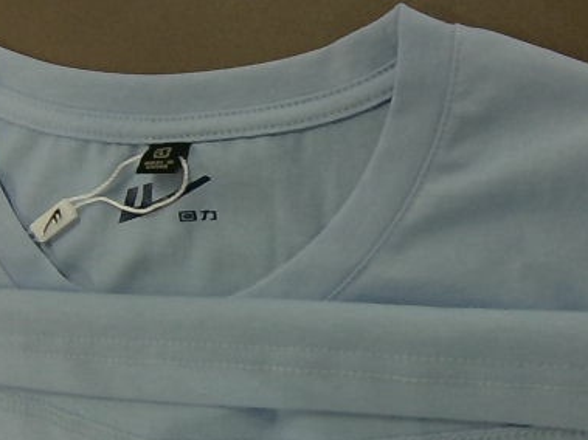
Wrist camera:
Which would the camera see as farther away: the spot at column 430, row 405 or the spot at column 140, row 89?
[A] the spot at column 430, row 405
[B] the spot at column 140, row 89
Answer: B
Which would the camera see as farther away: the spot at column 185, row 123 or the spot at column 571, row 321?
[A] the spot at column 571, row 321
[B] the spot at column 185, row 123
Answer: B
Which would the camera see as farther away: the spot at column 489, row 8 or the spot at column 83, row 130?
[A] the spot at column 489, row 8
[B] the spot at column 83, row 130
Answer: B
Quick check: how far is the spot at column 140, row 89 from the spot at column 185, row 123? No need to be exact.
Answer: 22 millimetres.
